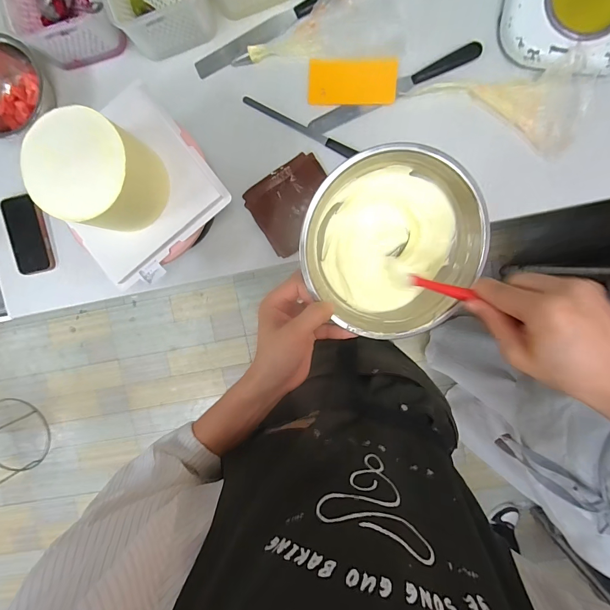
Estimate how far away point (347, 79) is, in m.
0.62
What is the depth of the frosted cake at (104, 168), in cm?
45.5
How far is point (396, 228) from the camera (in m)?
0.33
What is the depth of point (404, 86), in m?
0.60
